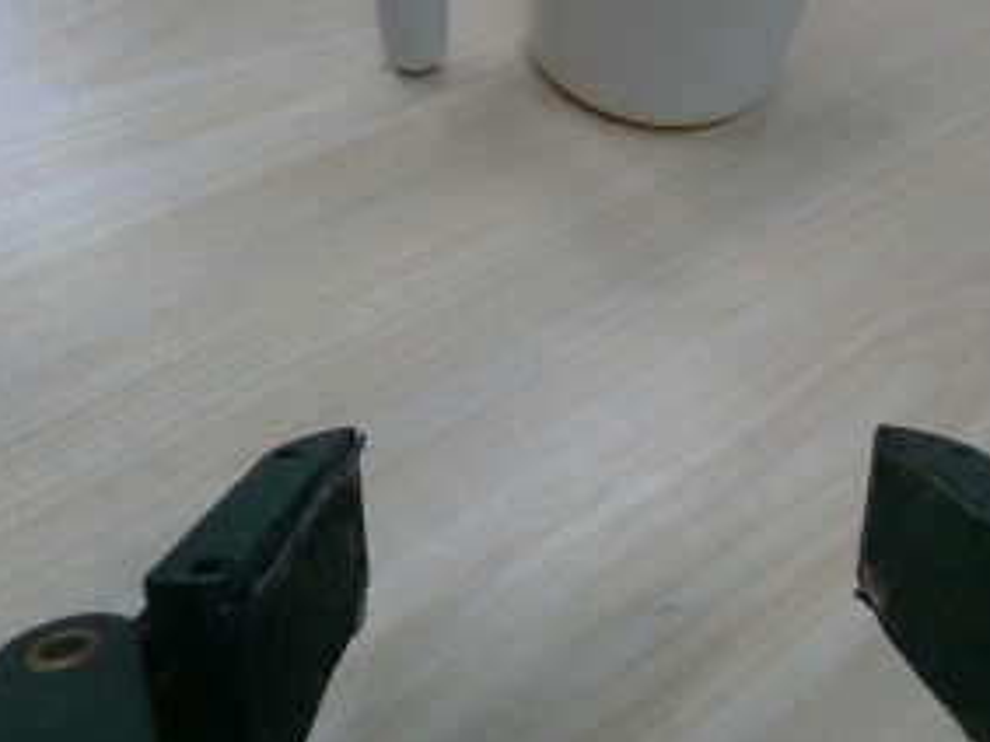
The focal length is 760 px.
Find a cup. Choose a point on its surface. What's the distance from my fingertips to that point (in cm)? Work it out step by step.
Where the fingertips would meet: pixel (621, 470), depth ~ 11.4 cm
Cup: pixel (662, 54), depth ~ 18.0 cm
Forward = object depth - fingertip depth = 18.0 - 11.4 = 6.6 cm
Right of the fingertips ~ 1.6 cm
Down from the fingertips ~ -9.5 cm
Straight-line distance = sqrt(forward**2 + right**2 + down**2) = sqrt(6.6**2 + 1.6**2 + (-9.5)**2) = 11.7 cm
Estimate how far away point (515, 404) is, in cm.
14.8
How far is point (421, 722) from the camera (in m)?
0.12
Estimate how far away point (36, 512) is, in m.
0.13
